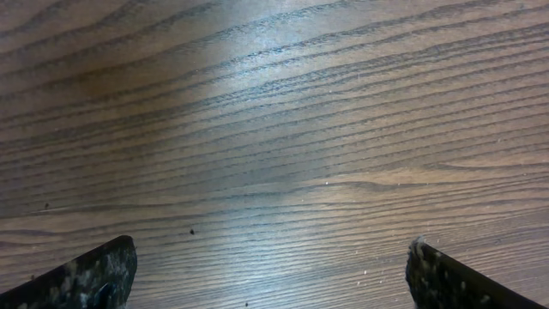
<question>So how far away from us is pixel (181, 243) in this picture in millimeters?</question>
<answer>173</answer>
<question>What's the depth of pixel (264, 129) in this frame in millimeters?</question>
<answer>162</answer>
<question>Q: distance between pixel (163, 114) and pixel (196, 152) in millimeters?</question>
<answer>27</answer>
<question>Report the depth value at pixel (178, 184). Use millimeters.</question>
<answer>161</answer>
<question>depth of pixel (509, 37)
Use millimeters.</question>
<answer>179</answer>
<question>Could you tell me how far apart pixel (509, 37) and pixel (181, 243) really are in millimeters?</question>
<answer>249</answer>
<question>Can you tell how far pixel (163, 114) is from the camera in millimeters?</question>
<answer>148</answer>
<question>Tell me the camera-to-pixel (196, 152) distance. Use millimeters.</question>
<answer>158</answer>
